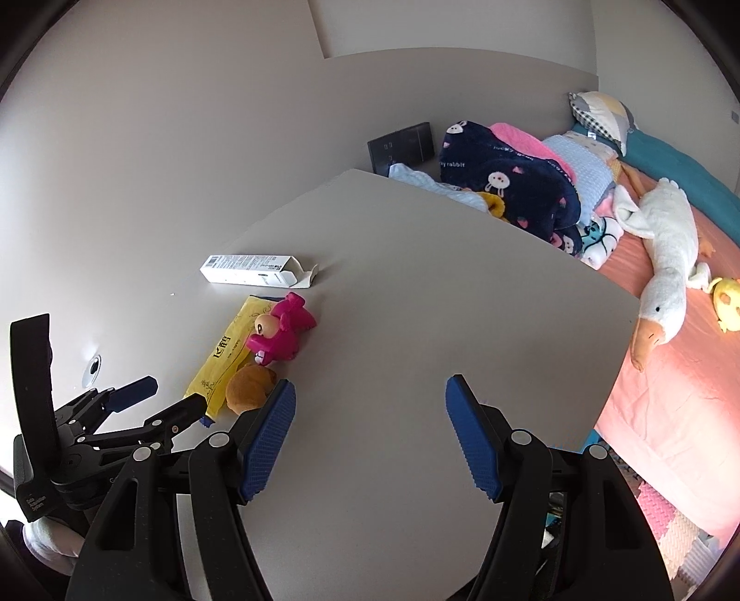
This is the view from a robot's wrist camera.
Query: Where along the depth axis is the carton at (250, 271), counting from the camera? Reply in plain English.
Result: Looking through the camera, the carton at (250, 271) is about 28.9 cm away.
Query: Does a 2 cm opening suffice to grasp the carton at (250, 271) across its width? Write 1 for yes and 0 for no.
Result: 0
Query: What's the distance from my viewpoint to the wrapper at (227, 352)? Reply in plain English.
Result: The wrapper at (227, 352) has a depth from the camera of 23.3 cm.
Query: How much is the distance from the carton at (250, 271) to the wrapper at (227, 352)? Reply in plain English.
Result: The estimated distance from the wrapper at (227, 352) to the carton at (250, 271) is 9.8 cm.
